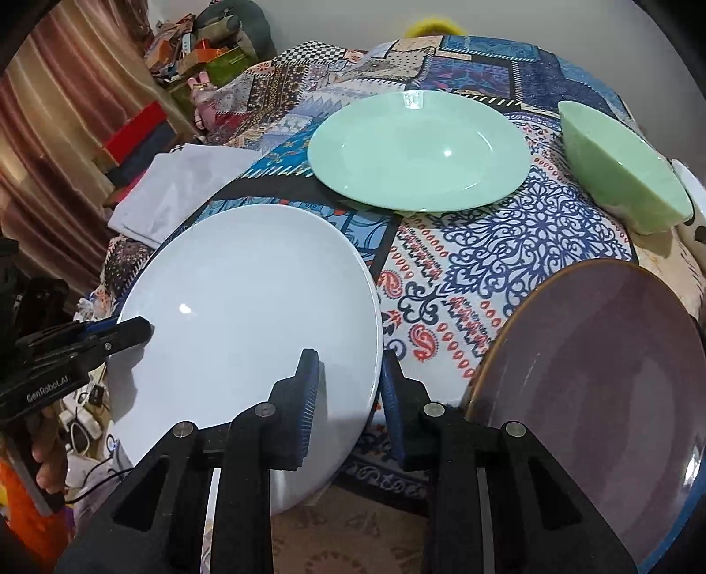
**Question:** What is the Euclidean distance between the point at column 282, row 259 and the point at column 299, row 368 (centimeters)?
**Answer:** 8.0

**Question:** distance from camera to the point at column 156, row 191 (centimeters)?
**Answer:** 50.8

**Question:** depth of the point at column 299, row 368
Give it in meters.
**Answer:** 0.104

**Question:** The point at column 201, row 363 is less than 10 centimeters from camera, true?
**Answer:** No

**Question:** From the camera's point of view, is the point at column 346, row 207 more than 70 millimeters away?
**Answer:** Yes

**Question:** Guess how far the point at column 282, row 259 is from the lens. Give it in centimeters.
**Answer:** 16.2

